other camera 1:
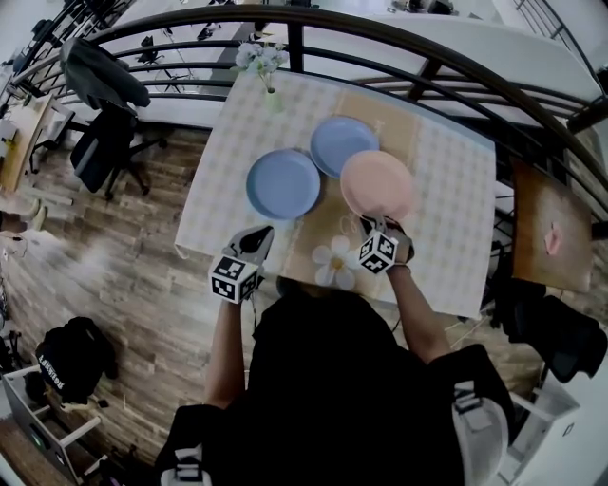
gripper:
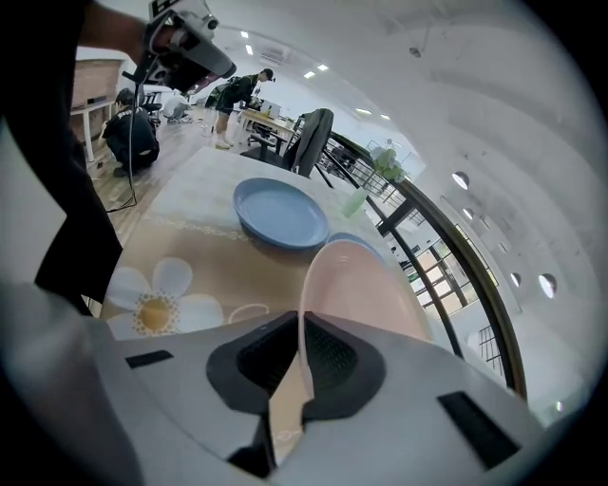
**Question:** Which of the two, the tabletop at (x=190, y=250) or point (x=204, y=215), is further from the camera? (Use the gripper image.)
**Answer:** Point (x=204, y=215), it's more distant.

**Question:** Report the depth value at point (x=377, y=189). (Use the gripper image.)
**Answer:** Approximately 4.252 metres.

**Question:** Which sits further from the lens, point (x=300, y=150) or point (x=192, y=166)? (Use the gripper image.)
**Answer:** Point (x=300, y=150) is further.

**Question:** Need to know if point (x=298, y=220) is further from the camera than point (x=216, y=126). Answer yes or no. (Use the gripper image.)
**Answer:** No

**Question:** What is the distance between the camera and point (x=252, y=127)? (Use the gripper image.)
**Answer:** Looks like 2.497 metres.

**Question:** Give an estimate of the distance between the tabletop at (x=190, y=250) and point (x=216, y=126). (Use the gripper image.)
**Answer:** Estimated: 3.692 metres.

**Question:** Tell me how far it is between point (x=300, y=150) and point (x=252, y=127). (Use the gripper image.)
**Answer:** ~2.351 metres

